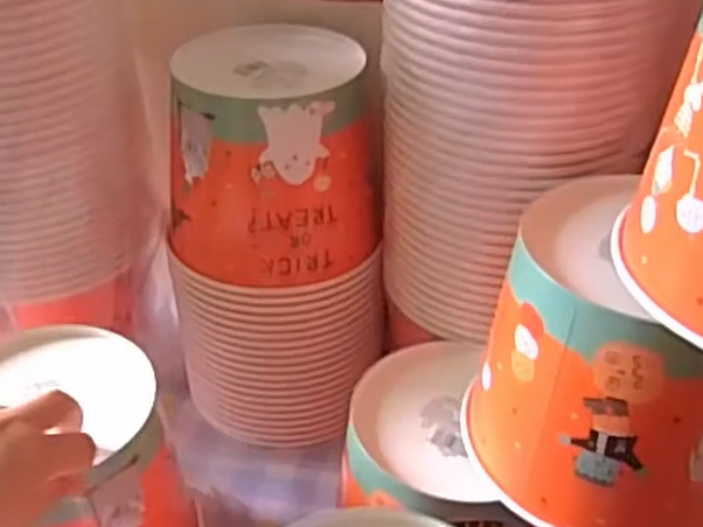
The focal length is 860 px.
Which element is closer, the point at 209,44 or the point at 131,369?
the point at 131,369

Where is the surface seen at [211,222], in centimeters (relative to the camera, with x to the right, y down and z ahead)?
(-9.2, -2.7, 56.8)

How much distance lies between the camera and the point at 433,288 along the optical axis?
55.7 cm

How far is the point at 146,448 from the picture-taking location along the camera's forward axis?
18.85 inches

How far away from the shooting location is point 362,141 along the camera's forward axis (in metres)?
0.573

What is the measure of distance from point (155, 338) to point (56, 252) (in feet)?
0.462

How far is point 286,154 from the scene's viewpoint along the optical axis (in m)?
0.538

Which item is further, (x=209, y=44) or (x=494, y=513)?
(x=209, y=44)

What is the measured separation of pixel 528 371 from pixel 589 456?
49 mm

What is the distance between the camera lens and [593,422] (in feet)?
1.324

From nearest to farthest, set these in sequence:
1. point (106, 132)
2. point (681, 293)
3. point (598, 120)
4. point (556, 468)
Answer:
1. point (681, 293)
2. point (556, 468)
3. point (598, 120)
4. point (106, 132)

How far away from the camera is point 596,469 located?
1.354ft

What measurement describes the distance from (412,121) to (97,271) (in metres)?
0.248

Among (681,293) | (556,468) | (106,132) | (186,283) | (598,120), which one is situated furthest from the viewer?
(186,283)

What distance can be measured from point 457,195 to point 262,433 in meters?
0.257

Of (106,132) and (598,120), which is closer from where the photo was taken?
(598,120)

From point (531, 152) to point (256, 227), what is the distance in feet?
0.611

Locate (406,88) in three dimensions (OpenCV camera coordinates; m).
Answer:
(0.032, -0.103, 0.501)

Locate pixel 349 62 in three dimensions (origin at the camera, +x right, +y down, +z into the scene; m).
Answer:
(-0.001, -0.137, 0.584)

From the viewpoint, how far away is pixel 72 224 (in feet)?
1.844

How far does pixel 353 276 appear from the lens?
0.642m

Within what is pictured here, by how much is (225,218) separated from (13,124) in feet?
0.461

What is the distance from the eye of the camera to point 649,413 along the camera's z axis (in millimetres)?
390
